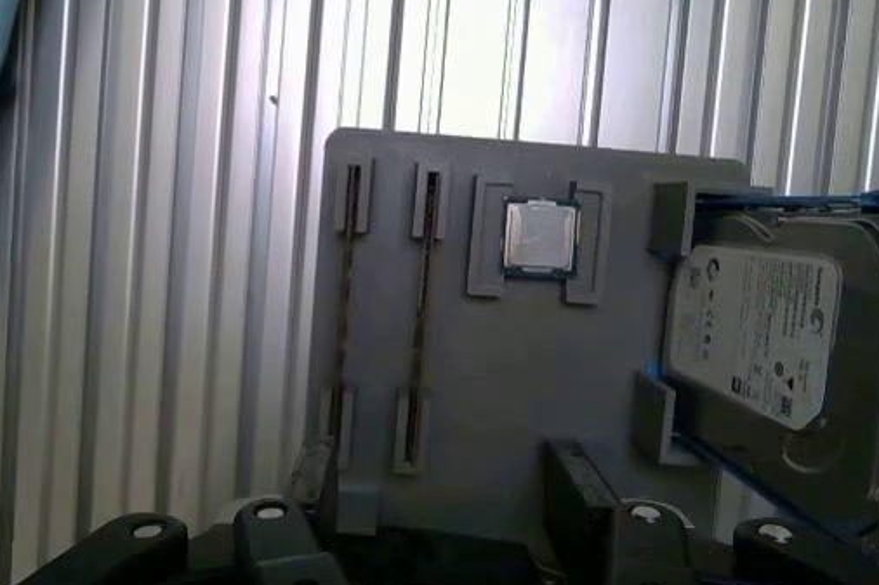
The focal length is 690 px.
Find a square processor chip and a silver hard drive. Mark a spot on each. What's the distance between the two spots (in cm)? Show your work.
Square processor chip: pixel (539, 235), depth ~ 32.0 cm
Silver hard drive: pixel (772, 337), depth ~ 24.5 cm
Difference in the image plane ~ 7.8 cm
Depth difference = 32.0 - 24.5 = 7.5 cm
Total distance = sqrt(difference in the image plane**2 + depth difference**2) = sqrt(7.8**2 + 7.5**2) = 10.8 cm
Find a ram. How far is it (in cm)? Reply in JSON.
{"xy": [419, 351], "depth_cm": 33.1}
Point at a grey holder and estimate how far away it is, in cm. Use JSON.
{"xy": [528, 391], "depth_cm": 33.4}
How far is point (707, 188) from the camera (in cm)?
29.3
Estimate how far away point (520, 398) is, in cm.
33.4
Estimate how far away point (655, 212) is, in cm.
32.5
